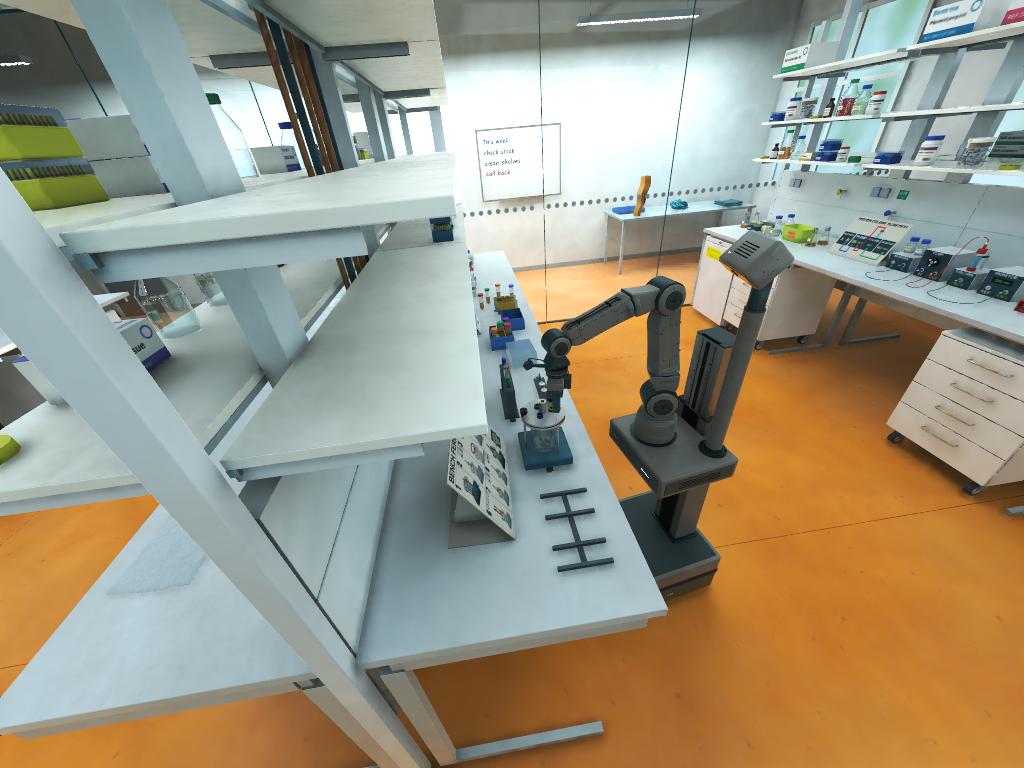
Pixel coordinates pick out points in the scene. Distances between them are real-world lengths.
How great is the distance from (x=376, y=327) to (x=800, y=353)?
3.96 m

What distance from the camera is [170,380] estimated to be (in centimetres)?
71.1

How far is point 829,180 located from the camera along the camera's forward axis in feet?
10.85

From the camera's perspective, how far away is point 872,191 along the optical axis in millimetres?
2954

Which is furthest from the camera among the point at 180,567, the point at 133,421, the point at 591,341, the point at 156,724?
the point at 591,341

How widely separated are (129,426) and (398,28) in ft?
4.02

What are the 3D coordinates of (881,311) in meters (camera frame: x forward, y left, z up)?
(4.020, -4.011, 0.787)

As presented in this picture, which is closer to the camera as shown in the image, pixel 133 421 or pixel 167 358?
pixel 133 421

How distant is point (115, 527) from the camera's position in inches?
92.05

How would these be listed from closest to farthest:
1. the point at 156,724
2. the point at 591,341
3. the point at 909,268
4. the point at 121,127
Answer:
1. the point at 121,127
2. the point at 156,724
3. the point at 909,268
4. the point at 591,341

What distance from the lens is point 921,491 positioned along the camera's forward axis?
212.0 centimetres

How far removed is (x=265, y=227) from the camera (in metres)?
0.36

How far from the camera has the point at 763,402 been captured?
2.89 meters

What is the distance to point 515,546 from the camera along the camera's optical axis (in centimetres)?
103.9

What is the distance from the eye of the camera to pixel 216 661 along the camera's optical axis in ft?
2.80

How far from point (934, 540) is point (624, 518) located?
2016 millimetres

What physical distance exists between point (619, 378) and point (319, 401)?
9.819 ft

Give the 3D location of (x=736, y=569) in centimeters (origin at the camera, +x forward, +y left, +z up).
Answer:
(183.0, -111.0, -91.7)

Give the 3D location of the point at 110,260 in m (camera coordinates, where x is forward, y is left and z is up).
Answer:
(0.369, 0.400, 0.123)

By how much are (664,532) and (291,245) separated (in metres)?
1.87

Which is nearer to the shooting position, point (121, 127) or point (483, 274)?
point (121, 127)

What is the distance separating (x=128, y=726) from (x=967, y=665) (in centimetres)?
334.3
